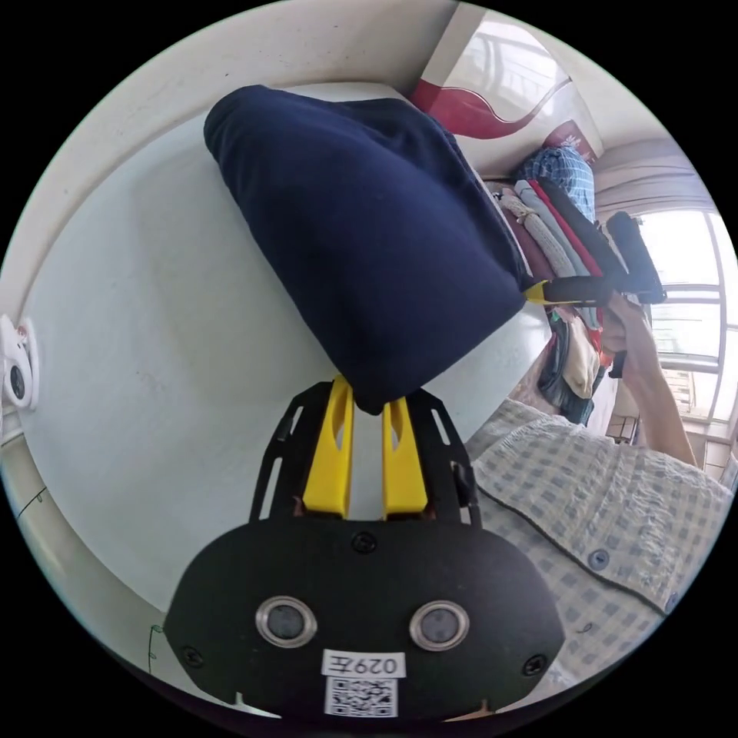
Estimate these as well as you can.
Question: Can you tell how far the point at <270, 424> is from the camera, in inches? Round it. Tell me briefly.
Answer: The camera is 7 inches from the point at <270, 424>.

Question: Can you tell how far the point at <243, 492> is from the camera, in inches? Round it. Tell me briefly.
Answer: The camera is 6 inches from the point at <243, 492>.

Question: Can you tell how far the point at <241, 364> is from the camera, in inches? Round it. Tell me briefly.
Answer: The camera is 6 inches from the point at <241, 364>.

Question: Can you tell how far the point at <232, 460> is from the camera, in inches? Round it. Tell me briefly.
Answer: The camera is 6 inches from the point at <232, 460>.

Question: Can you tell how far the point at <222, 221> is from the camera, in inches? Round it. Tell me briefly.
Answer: The camera is 6 inches from the point at <222, 221>.

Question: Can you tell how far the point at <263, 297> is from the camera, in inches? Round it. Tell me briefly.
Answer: The camera is 7 inches from the point at <263, 297>.

